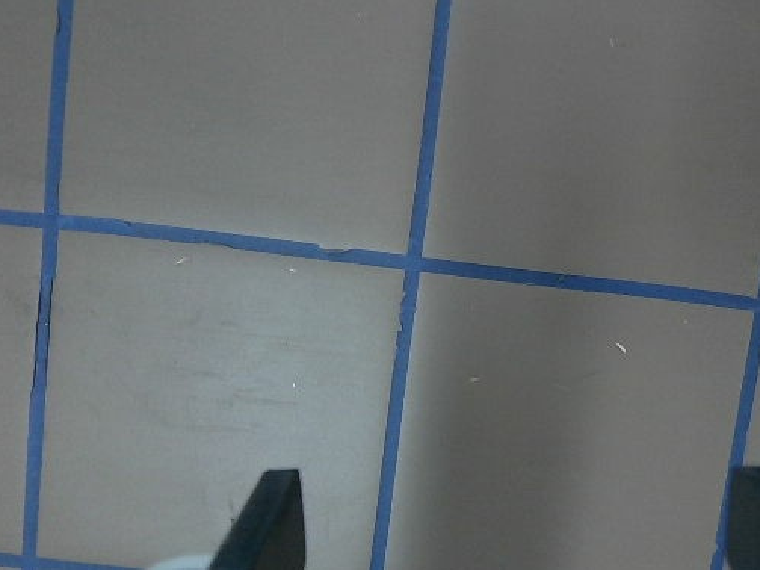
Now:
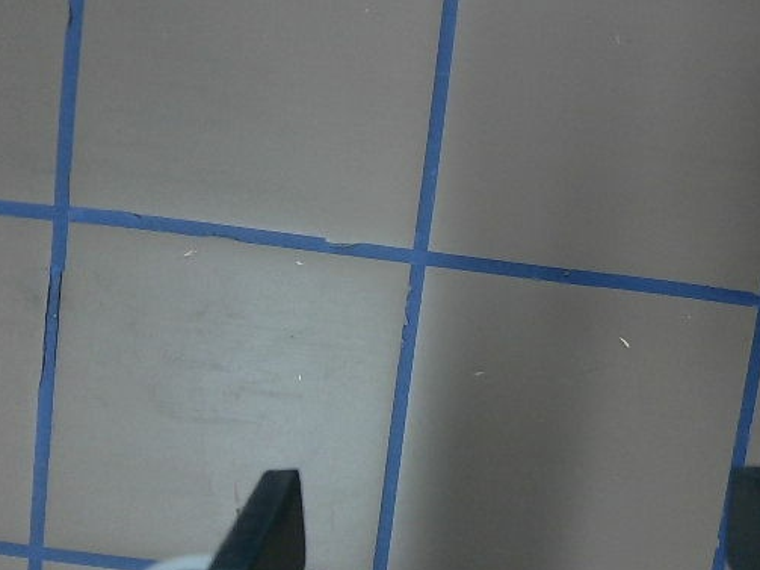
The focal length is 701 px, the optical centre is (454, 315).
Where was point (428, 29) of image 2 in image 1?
[420, 33]
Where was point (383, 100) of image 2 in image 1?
[375, 105]
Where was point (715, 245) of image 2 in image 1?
[711, 249]
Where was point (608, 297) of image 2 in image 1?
[603, 301]
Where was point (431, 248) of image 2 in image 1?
[425, 254]
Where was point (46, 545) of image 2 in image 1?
[39, 555]
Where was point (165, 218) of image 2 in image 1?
[156, 225]
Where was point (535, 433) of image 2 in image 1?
[531, 439]
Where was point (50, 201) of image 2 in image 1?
[40, 209]
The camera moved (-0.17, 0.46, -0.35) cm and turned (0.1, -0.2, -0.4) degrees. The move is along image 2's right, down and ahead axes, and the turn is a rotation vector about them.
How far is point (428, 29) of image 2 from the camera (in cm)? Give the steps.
Same point in image 1: (420, 33)
Lens distortion: small
With the camera's turn undone = (420, 33) rotated by (-0.1, 0.2, 0.4) degrees = (424, 34)
Disparity in y = 34 - 29 = 5 px, too small to triangulate
Depth ≈ 47.2 cm
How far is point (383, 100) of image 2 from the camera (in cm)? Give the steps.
Same point in image 1: (375, 105)
Lens distortion: small
With the camera's turn undone = (375, 105) rotated by (-0.1, 0.2, 0.4) degrees = (379, 106)
Disparity in y = 106 - 100 = 6 px, too small to triangulate
Depth ≈ 47.4 cm
